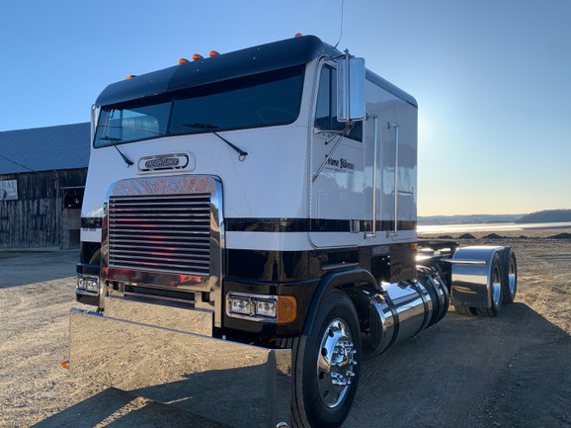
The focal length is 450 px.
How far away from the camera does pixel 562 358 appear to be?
540 cm

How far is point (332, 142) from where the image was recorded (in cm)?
374

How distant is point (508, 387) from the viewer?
14.8 feet

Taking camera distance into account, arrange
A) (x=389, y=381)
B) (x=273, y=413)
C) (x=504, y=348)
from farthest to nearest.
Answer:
1. (x=504, y=348)
2. (x=389, y=381)
3. (x=273, y=413)

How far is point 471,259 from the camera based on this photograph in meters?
7.83

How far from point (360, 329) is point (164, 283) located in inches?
78.9

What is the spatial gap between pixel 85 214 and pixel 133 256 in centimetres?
92

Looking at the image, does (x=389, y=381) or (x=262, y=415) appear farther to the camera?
(x=389, y=381)

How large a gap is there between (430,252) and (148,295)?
591 cm

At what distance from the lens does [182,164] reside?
12.5ft

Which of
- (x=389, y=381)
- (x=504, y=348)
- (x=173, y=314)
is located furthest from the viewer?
(x=504, y=348)

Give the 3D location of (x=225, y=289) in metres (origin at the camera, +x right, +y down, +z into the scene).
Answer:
(-0.46, 0.58, 3.42)

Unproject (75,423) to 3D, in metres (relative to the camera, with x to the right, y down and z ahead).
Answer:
(-1.76, 1.76, 3.67)

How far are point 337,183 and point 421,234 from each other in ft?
111

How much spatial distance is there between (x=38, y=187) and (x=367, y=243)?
77.3 feet

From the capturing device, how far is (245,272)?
11.0 feet

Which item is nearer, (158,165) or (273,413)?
(273,413)

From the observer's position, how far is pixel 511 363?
528 cm

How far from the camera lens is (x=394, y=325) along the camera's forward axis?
15.6 feet

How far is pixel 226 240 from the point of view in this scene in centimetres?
345

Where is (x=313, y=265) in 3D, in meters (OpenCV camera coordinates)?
(0.22, 0.40, 3.44)

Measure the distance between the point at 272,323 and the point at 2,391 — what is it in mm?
3083

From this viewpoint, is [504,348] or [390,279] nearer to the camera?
[390,279]
